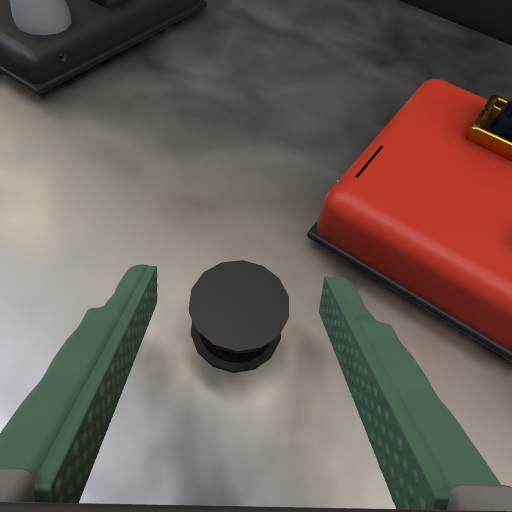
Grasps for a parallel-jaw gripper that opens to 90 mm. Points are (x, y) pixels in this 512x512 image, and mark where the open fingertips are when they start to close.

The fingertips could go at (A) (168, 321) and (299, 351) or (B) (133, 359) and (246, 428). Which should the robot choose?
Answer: A

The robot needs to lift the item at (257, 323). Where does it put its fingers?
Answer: [[165, 313], [307, 332]]

